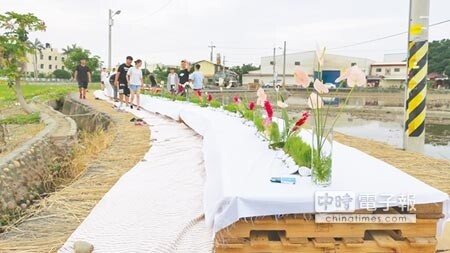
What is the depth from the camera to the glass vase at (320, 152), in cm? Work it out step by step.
Opposite edges: (322, 126), (322, 186)
Actual size parallel to the image plane ~ 29.8 cm
Size in the image = 186 - 126 = 60 px
Focal length ~ 470 px
Distance from the camera = focal length * actual size / size in the image = 470 * 29.8 / 60 = 233.4 cm
